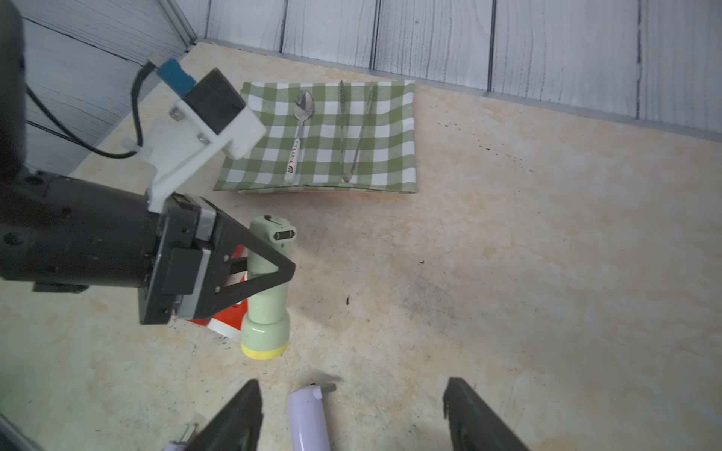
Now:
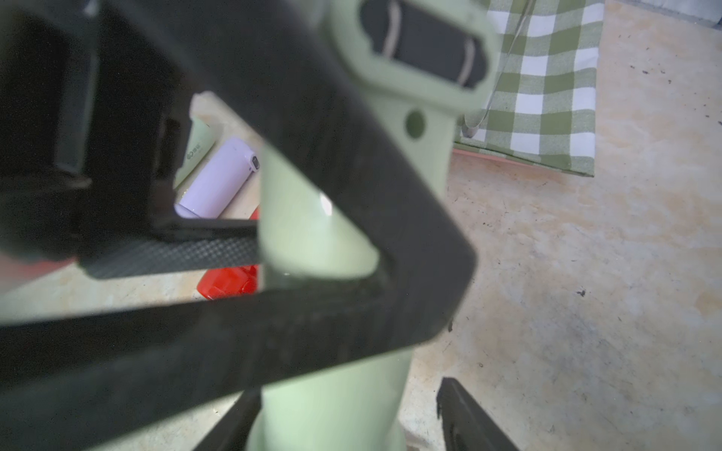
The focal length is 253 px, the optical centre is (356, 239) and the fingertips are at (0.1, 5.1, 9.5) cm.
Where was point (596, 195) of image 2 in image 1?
[425, 203]
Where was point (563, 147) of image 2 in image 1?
[398, 178]
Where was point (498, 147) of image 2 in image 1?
[362, 184]
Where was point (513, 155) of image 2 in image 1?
[369, 188]
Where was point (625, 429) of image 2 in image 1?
[452, 334]
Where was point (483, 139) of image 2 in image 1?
[355, 181]
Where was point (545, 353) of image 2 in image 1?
[404, 303]
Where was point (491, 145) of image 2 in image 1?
[358, 184]
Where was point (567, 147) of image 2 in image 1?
[400, 178]
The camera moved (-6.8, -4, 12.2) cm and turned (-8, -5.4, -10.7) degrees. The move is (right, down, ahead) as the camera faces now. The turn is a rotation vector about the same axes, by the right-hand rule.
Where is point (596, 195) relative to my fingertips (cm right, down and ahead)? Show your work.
Match in image 1: (425, 203)
Lens distortion: small
Corrected for the turn = (425, 203) rotated by (8, 5.4, 10.7) degrees = (463, 181)
Parallax in x = 463 − 596 = -133 px
Pixels from centre = 463 − 356 = 107 px
Depth = (focal length × move right − pixels from centre × move ahead) ÷ parallax = (253 × (-6.8) − 107 × 12.2) ÷ (-133) = (-1720.4 − 1305.4) ÷ (-133) = -3025.8 ÷ (-133) = 22.8 cm
Right of the camera ≈ 21.7 cm
Down from the camera ≈ -3.7 cm
Offset = (right, down, depth) − fingertips = (21.7, -3.7, 22.8) − (0.1, 5.1, 9.5) = (21.6, -8.8, 13.3) cm
Between the fingers? no
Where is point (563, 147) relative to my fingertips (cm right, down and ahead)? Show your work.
Match in image 1: (398, 178)
Lens distortion: small
Corrected for the turn = (398, 178) rotated by (8, 5.4, 10.7) degrees = (440, 149)
Parallax in x = 440 − 563 = -123 px
Pixels from centre = 440 − 356 = 84 px
Depth = (focal length × move right − pixels from centre × move ahead) ÷ parallax = (253 × (-6.8) − 84 × 12.2) ÷ (-123) = (-1720.4 − 1024.8) ÷ (-123) = -2745.2 ÷ (-123) = 22.3 cm
Right of the camera ≈ 18.3 cm
Down from the camera ≈ -7.6 cm
Offset = (right, down, depth) − fingertips = (18.3, -7.6, 22.3) − (0.1, 5.1, 9.5) = (18.2, -12.7, 12.8) cm
Between the fingers? no
